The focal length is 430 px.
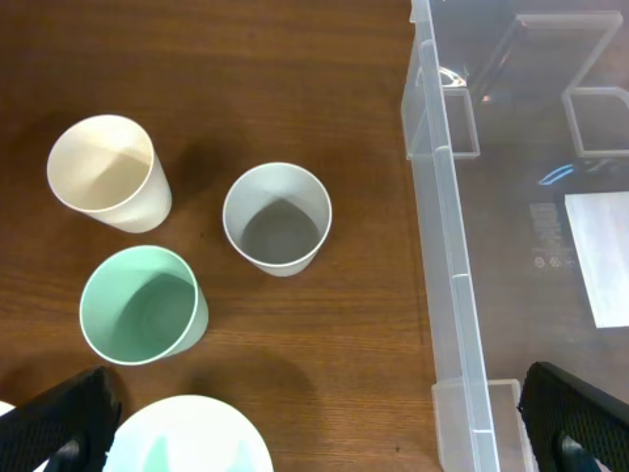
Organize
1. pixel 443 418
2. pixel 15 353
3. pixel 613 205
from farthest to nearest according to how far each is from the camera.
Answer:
pixel 613 205, pixel 15 353, pixel 443 418

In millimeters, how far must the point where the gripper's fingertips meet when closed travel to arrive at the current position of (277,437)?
269

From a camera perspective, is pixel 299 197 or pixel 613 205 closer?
pixel 299 197

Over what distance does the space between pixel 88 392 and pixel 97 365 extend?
0.987 feet

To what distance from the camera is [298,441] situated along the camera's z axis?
0.331 metres

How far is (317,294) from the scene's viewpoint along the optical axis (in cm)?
36.8

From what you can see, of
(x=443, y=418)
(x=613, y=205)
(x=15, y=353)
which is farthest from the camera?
(x=613, y=205)

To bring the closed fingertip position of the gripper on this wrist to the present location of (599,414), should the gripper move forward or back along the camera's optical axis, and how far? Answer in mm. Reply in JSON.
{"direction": "back", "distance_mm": 26}

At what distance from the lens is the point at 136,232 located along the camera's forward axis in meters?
0.383

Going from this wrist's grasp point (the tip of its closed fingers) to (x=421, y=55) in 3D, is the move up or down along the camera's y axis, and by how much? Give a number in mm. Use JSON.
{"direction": "up", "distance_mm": 159}

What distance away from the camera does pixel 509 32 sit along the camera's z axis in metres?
0.354

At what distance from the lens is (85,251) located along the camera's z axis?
0.376 m

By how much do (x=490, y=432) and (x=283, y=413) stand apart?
0.579 ft

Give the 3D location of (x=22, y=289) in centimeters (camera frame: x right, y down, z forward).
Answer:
(-24.9, 4.5, 36.5)

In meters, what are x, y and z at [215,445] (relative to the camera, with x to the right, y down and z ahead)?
(-0.076, 0.160, 0.325)

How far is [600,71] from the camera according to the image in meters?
0.400

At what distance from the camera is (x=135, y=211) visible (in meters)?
0.328

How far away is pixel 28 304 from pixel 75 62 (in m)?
0.249

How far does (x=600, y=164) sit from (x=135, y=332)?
1.490 feet

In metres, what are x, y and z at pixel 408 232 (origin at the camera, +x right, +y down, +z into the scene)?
(0.085, -0.003, 0.387)

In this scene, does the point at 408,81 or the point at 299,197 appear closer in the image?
the point at 299,197

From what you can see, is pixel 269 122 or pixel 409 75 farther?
pixel 269 122

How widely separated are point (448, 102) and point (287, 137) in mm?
167

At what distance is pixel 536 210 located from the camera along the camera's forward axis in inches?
15.46

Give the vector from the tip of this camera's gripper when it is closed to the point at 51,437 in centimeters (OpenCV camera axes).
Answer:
(-4.7, 0.1, -2.1)

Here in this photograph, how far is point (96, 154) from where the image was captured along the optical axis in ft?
1.136

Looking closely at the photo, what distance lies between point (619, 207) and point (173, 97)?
17.57 inches
